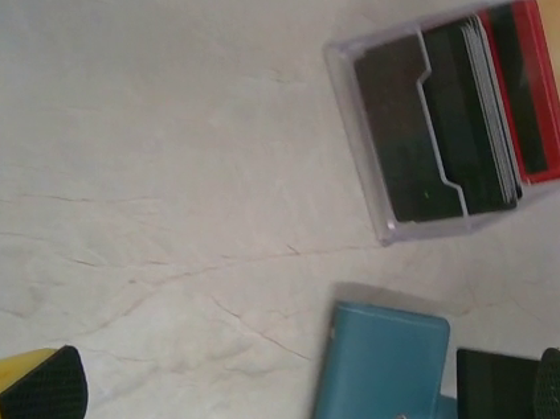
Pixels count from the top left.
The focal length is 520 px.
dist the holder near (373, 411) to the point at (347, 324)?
4.6 cm
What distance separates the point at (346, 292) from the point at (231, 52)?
12.8 cm
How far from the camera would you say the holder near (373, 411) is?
25.2 cm
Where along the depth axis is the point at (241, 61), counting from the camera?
22.9 cm
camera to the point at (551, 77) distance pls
24.3 cm
